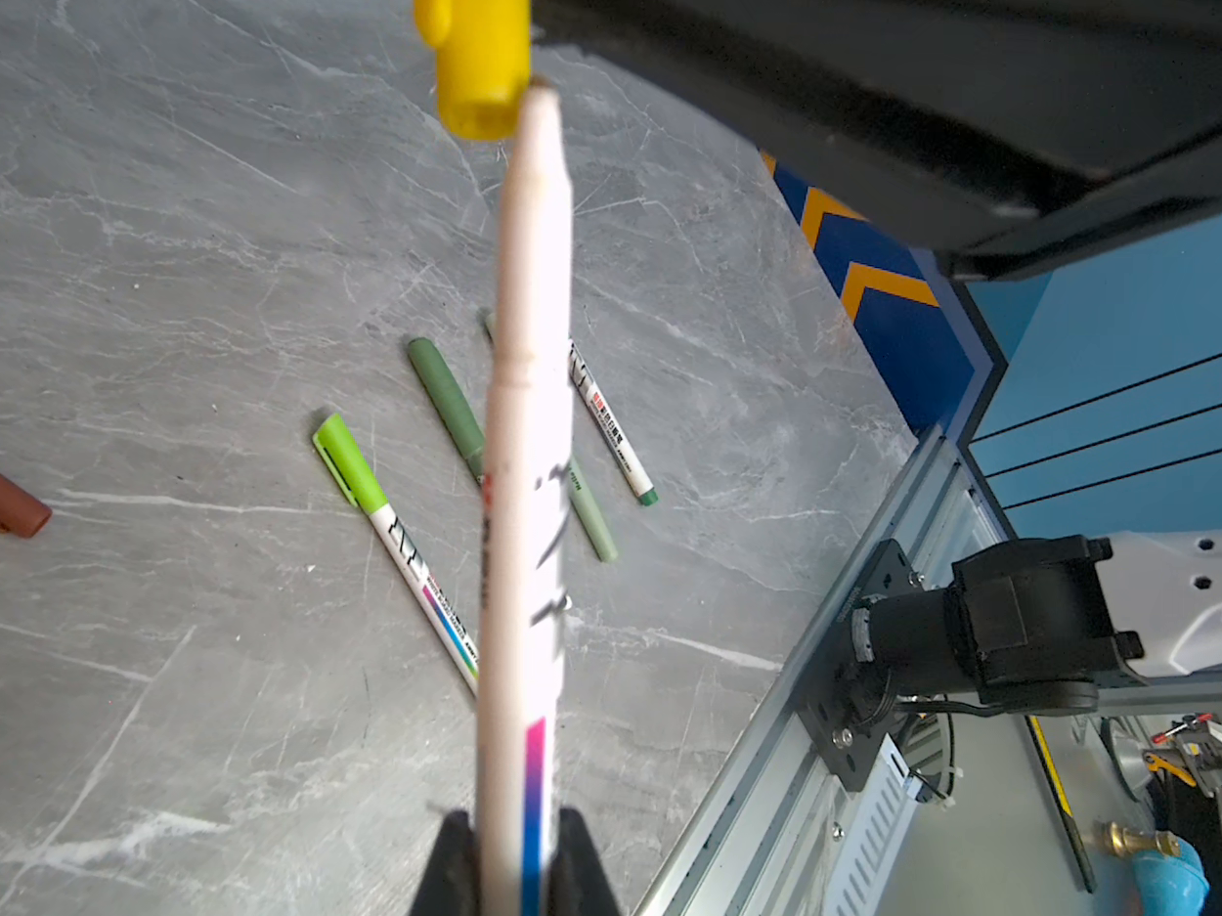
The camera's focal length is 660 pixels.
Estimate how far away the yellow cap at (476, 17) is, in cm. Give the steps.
Actual size: about 1.3 cm
Opposite edges: (415, 20), (530, 16)
Size in pixels = sqrt((530 - 415)^2 + (20 - 16)^2) = 115 px
Depth = focal length * actual size / size in pixels = 660 * 1.3 / 115 = 7.5 cm
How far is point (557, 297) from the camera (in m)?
0.079
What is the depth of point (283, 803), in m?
0.230
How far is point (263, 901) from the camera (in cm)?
21.8
